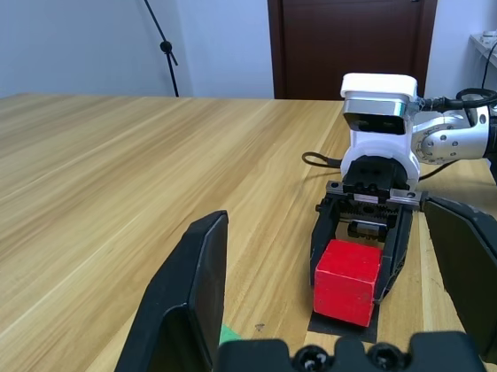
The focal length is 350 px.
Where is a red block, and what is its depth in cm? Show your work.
Position in the image: (347, 270)
Edge pixels: (339, 319), (352, 243)
Size in pixels = √((352 - 339)² + (319 - 243)²) = 77 px
Physical size ≈ 5.5 cm
Distance = focal length × physical size / size in pixels = 350 × 5.5 / 77 = 25.0 cm
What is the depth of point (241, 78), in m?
2.16
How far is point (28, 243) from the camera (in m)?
0.35
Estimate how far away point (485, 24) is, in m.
1.71
